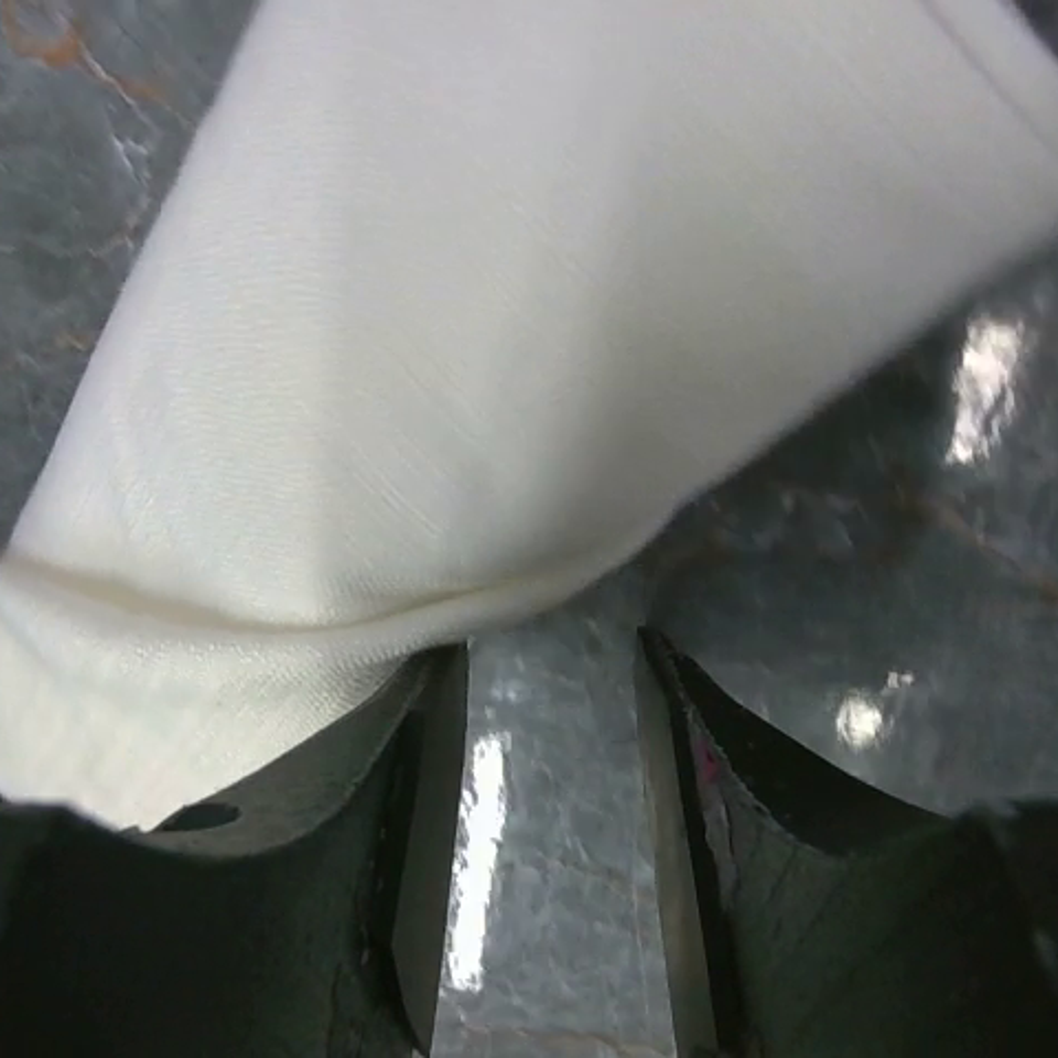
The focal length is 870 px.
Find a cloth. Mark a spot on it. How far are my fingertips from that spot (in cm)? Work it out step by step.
Where the fingertips would meet: pixel (551, 651), depth ~ 14.9 cm
Cloth: pixel (501, 270), depth ~ 12.7 cm
Forward = object depth - fingertip depth = 12.7 - 14.9 = -2.2 cm
Right of the fingertips ~ -0.7 cm
Down from the fingertips ~ -5.9 cm
Straight-line distance = sqrt(forward**2 + right**2 + down**2) = sqrt((-2.2)**2 + (-0.7)**2 + (-5.9)**2) = 6.3 cm
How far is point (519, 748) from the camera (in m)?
0.17
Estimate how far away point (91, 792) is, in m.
0.18
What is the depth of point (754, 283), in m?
0.12
